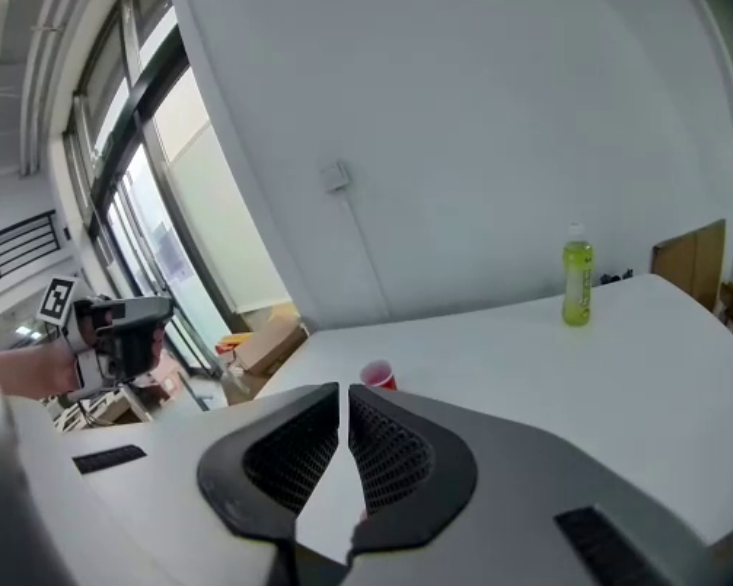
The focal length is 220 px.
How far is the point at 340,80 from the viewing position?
18.56 inches

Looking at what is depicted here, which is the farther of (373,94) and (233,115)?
(233,115)

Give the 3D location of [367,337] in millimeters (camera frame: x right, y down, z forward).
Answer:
(5, 140, 690)

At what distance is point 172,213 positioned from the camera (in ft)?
3.58

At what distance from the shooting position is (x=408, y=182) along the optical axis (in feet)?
1.91

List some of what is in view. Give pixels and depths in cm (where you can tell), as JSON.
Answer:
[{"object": "bottle", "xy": [579, 277]}, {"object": "cup", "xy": [379, 375], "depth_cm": 43.5}]

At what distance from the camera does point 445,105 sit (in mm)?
460

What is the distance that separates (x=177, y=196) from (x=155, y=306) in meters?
1.49

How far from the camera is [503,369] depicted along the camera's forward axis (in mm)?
401

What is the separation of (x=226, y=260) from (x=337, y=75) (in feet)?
3.90

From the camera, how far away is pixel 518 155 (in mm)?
476

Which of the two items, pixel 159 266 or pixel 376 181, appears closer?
pixel 376 181

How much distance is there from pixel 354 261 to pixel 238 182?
1.677ft

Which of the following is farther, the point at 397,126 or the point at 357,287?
the point at 357,287

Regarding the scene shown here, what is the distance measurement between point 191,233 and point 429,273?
1497 mm

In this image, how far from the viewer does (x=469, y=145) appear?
0.50 metres

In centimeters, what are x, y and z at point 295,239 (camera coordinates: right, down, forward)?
(-25.4, -18.9, 74.4)

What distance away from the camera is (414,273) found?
2.313 feet
